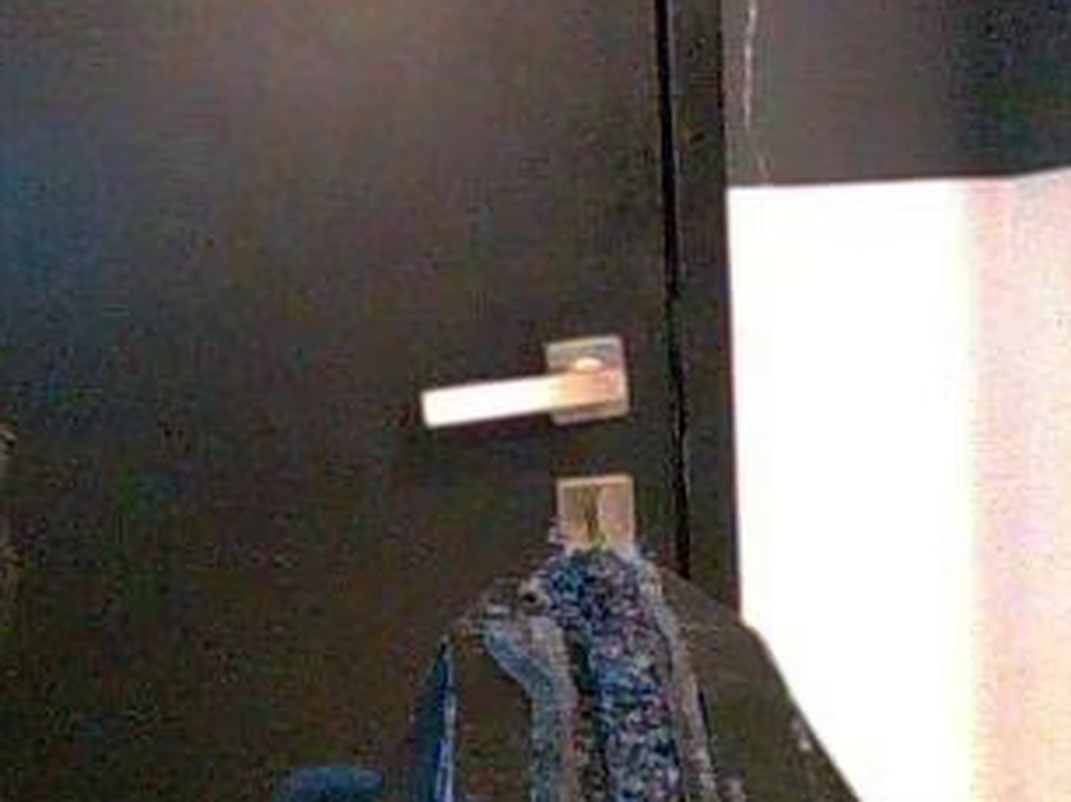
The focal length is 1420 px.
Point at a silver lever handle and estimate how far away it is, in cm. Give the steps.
Position in the image: (582, 390)
Opposite edges: (420, 403), (625, 374)
Apparent size = √((625 - 420)² + (403 - 374)²) = 207 px
Real size ≈ 13.0 cm
Distance = focal length · real size / apparent size = 1420 · 13.0 / 207 = 89.2 cm
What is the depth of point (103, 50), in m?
0.842
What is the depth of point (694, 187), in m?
0.894
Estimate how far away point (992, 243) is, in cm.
92.6
